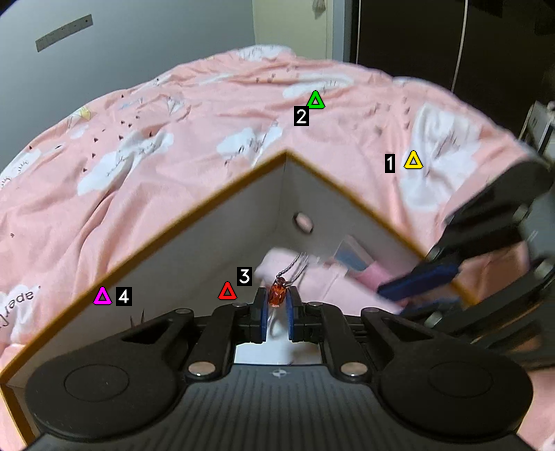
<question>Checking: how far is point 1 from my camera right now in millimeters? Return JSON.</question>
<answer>{"result_mm": 279}</answer>
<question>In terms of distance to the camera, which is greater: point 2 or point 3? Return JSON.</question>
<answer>{"result": "point 2"}</answer>
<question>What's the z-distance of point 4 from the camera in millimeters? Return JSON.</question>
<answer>{"result_mm": 127}</answer>
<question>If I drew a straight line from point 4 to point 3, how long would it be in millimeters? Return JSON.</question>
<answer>{"result_mm": 124}</answer>
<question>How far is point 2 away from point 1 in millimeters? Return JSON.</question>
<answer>{"result_mm": 366}</answer>
